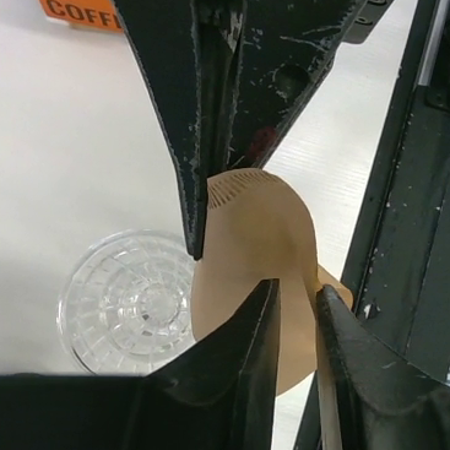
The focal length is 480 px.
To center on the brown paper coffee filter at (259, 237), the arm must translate left.
